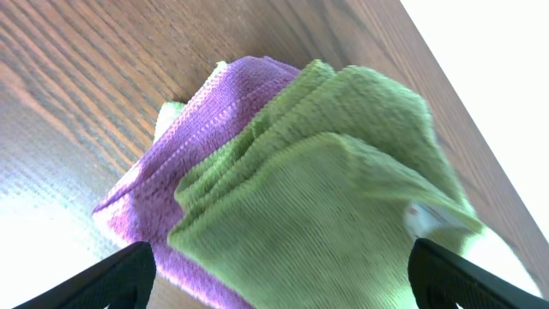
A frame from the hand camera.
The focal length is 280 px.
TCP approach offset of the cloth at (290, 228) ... 2.7 cm
